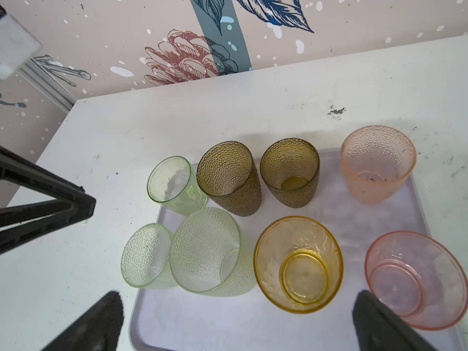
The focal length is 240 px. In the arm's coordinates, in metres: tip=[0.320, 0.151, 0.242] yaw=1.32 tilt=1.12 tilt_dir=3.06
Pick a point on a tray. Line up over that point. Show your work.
Tray: pixel (236, 334)
Spot straight below the gripper: (302, 329)
Offset right in the image ≈ -0.081 m
Offset up in the image ≈ -0.003 m
Image right, in the arm's axes = (cos(yaw), sin(yaw)) = (cos(1.32), sin(1.32)) = (0.248, 0.969)
Image up, in the arm's axes = (-sin(yaw), cos(yaw)) = (-0.969, 0.248)
Move = offset right * image right + offset up * image up = -0.081 * (0.248, 0.969) + (-0.003) * (-0.969, 0.248) = (-0.017, -0.079) m
New position = tip + move = (0.320, 0.151) + (-0.017, -0.079) = (0.303, 0.072) m
Distance to move = sqrt((-0.017)^2 + (-0.079)^2) = 0.081 m
Lined up already (within 0.02 m)? 0.081 >= 0.02, so no
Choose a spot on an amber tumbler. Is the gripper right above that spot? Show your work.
Amber tumbler: pixel (227, 175)
Spot straight below the gripper: (302, 329)
Offset right in the image ≈ -0.077 m
Offset up in the image ≈ 0.186 m
Image right, in the arm's axes = (cos(yaw), sin(yaw)) = (cos(1.32), sin(1.32)) = (0.248, 0.969)
Image up, in the arm's axes = (-sin(yaw), cos(yaw)) = (-0.969, 0.248)
Move = offset right * image right + offset up * image up = -0.077 * (0.248, 0.969) + 0.186 * (-0.969, 0.248) = (-0.199, -0.028) m
New position = tip + move = (0.320, 0.151) + (-0.199, -0.028) = (0.121, 0.123) m
Distance to move = sqrt((-0.199)^2 + (-0.028)^2) = 0.201 m
Lined up (within 0.02 m)? 0.201 >= 0.02, so no
